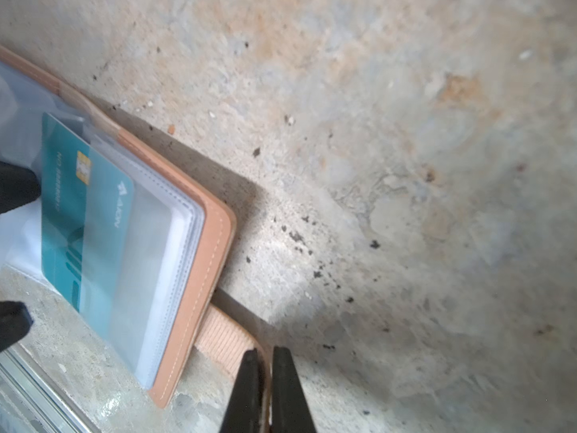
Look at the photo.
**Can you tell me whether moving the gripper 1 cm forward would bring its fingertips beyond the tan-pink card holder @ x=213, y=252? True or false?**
false

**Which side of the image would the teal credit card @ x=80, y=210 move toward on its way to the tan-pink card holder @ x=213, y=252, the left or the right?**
right

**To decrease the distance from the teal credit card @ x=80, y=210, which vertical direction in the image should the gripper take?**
up

